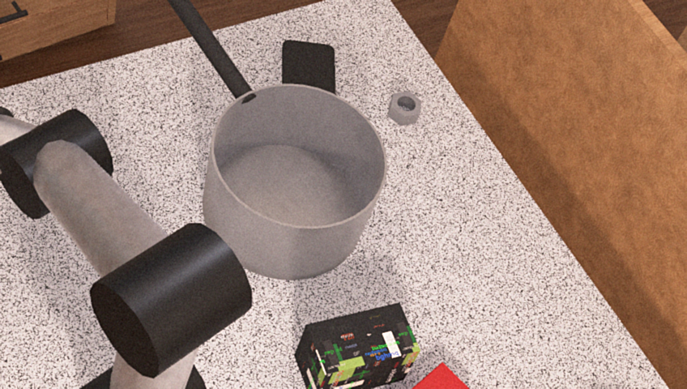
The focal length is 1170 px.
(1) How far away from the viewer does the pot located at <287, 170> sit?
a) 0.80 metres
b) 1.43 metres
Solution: b
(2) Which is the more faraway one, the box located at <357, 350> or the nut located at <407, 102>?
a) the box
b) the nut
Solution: b
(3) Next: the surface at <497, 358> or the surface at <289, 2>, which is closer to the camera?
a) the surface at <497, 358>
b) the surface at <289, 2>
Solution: a
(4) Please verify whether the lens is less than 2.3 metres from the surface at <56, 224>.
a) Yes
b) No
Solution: a
